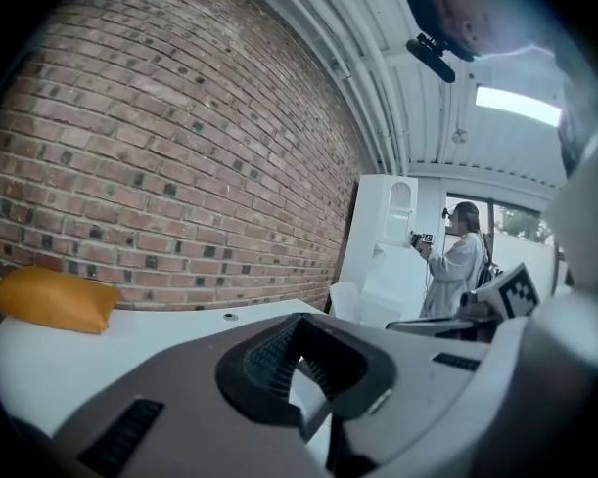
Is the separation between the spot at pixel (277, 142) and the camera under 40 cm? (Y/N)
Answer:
N
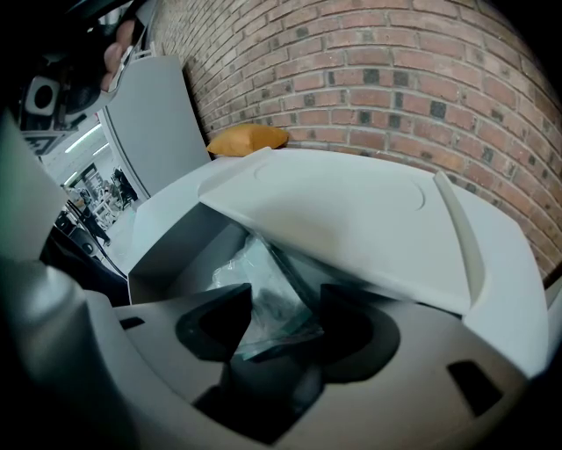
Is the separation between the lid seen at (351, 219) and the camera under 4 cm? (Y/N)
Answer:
N
